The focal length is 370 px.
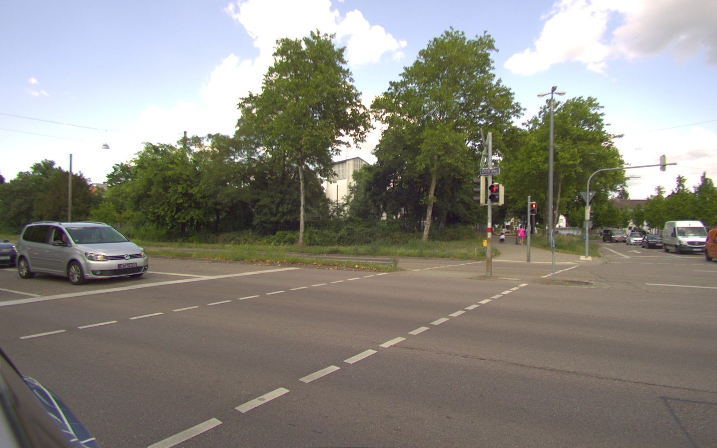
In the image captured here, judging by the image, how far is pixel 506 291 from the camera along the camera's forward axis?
28.9 feet

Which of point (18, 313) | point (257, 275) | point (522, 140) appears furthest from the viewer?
point (522, 140)

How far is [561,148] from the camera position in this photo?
31183mm

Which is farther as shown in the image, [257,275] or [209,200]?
[209,200]

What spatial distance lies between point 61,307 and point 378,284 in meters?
6.72

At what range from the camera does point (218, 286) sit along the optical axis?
935 cm

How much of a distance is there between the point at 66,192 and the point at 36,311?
5858cm

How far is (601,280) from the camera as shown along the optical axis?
10868 millimetres

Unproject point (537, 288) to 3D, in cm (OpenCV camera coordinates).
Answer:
(462, 159, 930)

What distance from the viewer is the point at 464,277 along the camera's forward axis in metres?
11.2

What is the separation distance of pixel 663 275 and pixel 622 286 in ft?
15.4

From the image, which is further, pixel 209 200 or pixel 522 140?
pixel 209 200

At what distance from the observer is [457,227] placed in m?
36.6

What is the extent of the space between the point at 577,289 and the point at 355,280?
556cm

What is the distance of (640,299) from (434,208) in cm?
2407

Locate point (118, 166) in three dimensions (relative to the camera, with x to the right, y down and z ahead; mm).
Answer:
(-42045, -9748, 66676)

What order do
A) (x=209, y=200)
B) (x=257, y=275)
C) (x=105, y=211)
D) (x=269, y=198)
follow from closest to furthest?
(x=257, y=275), (x=269, y=198), (x=209, y=200), (x=105, y=211)

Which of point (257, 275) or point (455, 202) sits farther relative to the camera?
point (455, 202)

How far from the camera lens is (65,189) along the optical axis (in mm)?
52803

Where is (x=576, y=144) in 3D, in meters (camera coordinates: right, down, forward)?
(19.03, -6.50, 31.70)

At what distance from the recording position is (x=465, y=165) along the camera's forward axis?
79.3 ft

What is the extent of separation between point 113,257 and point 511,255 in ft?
65.4

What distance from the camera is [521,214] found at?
239 ft
